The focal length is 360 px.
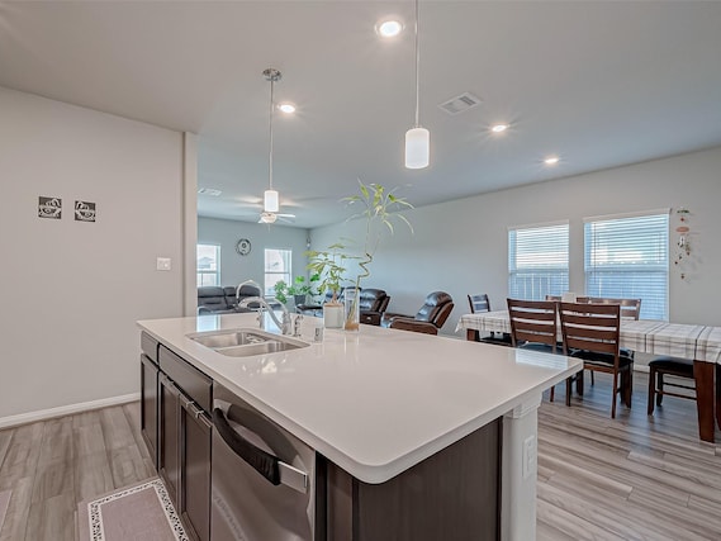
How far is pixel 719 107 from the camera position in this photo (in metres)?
2.97

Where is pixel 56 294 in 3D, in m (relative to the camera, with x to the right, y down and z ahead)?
(-2.50, 0.20, 2.89)

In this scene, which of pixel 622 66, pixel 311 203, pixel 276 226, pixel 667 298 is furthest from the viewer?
pixel 276 226

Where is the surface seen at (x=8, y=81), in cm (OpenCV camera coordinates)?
(-260, -139, 259)

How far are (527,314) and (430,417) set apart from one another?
9.27 feet

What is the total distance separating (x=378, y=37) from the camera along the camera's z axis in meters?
2.13

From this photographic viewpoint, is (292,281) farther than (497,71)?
Yes

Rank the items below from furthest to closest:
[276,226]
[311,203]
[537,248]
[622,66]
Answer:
[276,226], [311,203], [537,248], [622,66]

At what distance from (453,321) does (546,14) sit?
5.17 meters

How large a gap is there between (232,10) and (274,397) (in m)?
2.07

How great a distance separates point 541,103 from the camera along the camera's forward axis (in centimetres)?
292

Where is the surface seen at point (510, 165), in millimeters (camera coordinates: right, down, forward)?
(1881, -1324, 4501)

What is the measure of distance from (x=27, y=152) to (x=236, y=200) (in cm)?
386

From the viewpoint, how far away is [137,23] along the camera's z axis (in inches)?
79.1

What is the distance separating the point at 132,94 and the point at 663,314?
19.4ft

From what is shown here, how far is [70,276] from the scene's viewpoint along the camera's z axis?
2.95m

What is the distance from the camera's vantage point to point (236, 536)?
102cm

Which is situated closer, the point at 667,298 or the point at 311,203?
the point at 667,298

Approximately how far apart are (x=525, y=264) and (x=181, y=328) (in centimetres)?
496

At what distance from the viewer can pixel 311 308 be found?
28.6ft

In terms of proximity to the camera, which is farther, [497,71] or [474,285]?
[474,285]

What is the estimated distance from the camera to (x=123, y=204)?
3.20m

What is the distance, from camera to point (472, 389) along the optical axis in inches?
38.3
